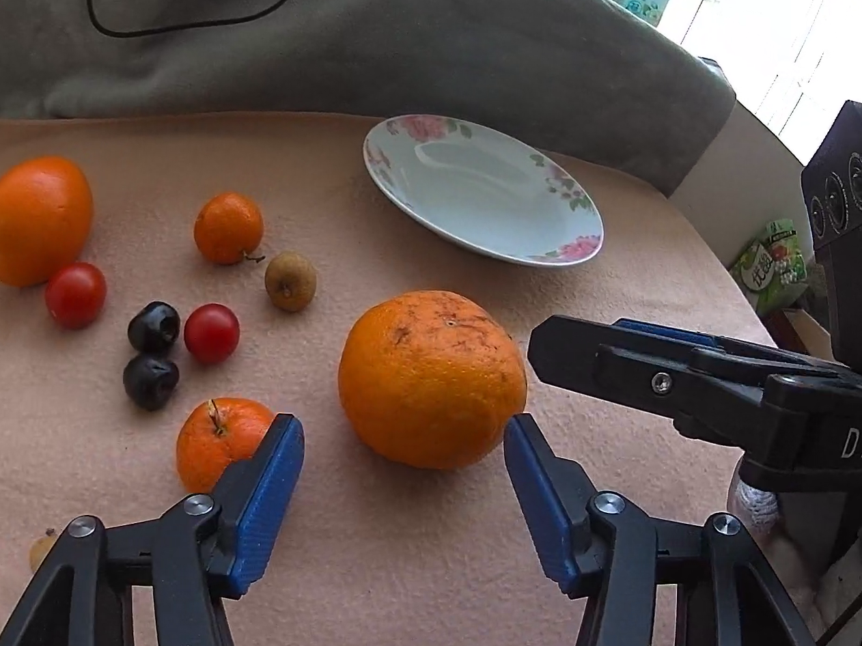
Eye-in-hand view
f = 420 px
Q: If I'm looking through this camera, how far away is the empty floral plate located at (484, 187)?
A: In camera coordinates, the empty floral plate located at (484, 187) has a depth of 31.4 cm.
Q: How broad is the brown longan located at (290, 281)?
A: The estimated width of the brown longan located at (290, 281) is 2.5 cm.
Q: The grey blanket located at (311, 17) or the brown longan located at (290, 281): which one is nearer the camera?
A: Of the grey blanket located at (311, 17) and the brown longan located at (290, 281), the lower depth value goes to the brown longan.
Q: From where this photo was taken, how far away is the large rough orange located at (432, 377)?
A: The image puts the large rough orange located at (432, 377) at a depth of 12.9 cm.
